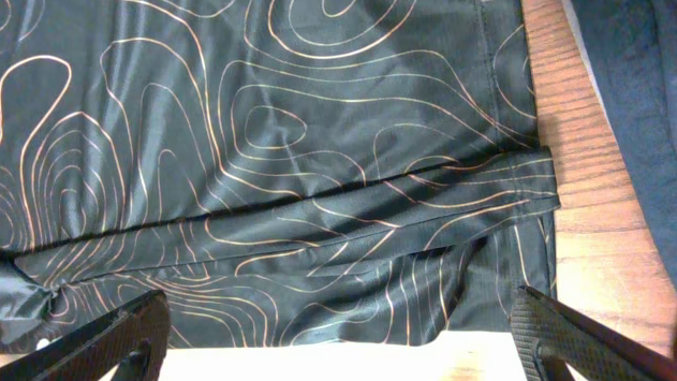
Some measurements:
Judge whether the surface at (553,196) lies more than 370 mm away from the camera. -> No
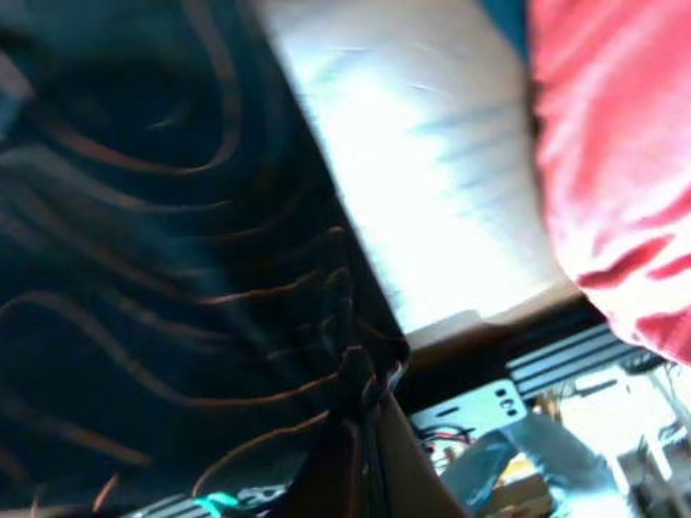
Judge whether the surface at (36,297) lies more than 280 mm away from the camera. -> No
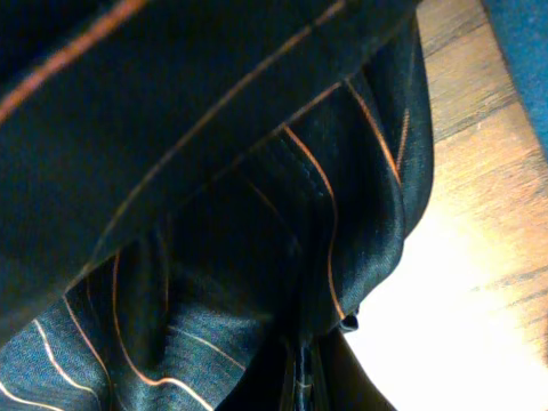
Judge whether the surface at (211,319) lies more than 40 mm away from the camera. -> Yes
